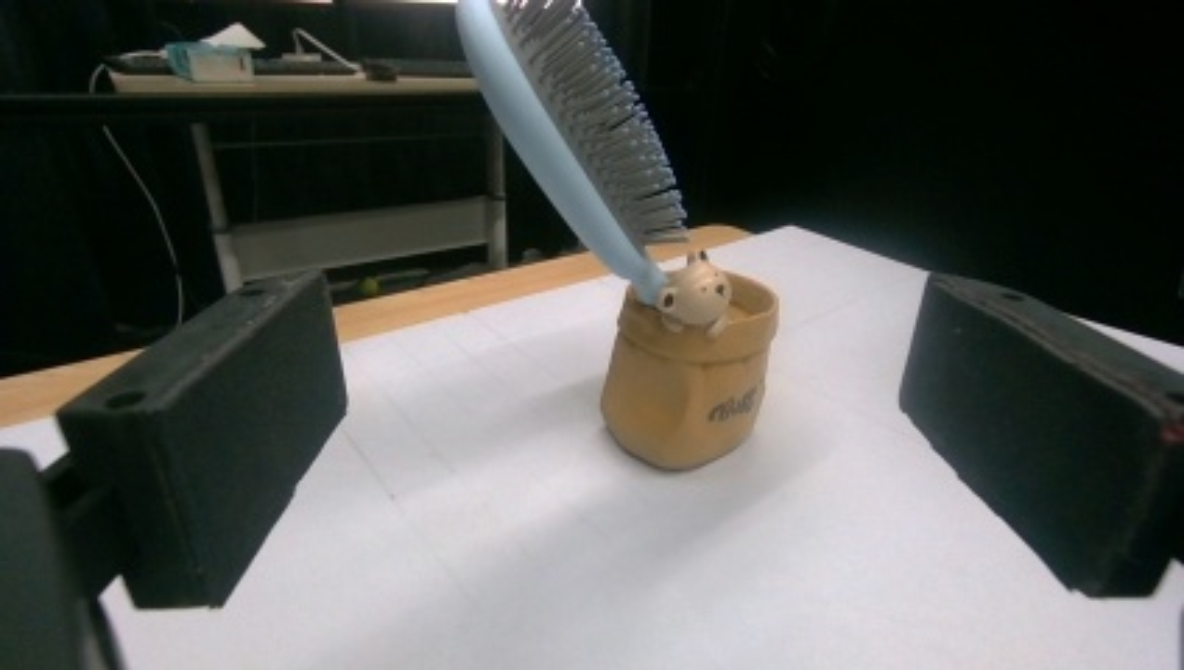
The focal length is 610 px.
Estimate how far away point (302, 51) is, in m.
1.465
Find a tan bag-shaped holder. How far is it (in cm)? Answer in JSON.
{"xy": [685, 383], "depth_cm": 27.2}
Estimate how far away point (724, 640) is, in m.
0.213
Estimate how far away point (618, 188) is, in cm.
21.4
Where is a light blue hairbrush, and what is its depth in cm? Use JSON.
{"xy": [557, 90], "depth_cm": 19.1}
